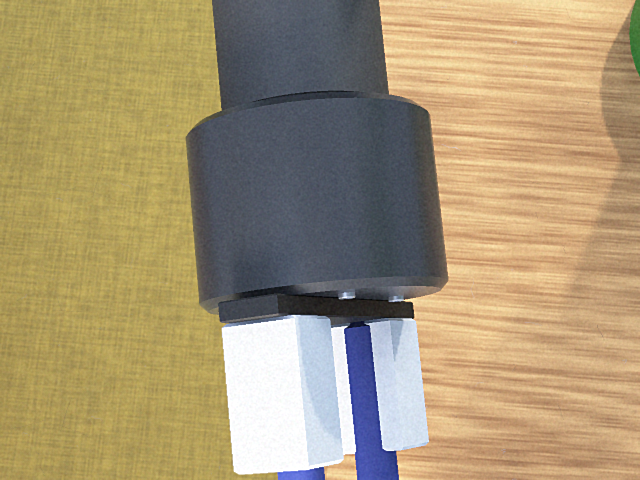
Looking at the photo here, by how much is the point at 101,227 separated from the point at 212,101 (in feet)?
0.704

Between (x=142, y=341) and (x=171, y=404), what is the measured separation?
84mm

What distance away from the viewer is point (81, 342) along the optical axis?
1.413 meters

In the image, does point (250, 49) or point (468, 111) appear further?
point (468, 111)

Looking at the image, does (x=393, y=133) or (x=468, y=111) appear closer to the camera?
(x=393, y=133)

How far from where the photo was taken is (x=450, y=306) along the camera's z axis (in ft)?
2.112

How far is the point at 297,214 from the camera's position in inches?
12.88

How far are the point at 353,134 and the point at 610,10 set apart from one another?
1.353 ft

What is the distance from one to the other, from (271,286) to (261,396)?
1.20 inches

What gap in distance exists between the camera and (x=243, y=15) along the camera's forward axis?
1.156ft

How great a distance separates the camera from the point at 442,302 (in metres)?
0.644

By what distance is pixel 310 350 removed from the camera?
32.5cm

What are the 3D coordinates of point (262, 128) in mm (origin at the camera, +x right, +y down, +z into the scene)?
(-16, -31, 332)

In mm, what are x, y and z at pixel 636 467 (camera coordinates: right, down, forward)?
(166, 120, 620)

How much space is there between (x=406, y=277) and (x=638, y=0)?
1.337 ft

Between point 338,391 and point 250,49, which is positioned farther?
point 338,391

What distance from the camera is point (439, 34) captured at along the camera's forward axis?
0.691 metres

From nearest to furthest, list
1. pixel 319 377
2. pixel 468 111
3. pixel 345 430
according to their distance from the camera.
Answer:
1. pixel 319 377
2. pixel 345 430
3. pixel 468 111

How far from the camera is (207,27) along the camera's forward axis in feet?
5.033

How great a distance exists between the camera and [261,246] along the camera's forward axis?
0.329 metres

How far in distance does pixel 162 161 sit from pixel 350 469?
91.5cm

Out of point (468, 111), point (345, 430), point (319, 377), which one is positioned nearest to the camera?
point (319, 377)

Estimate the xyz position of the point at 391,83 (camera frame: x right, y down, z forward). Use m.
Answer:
(0.041, -0.090, 0.681)
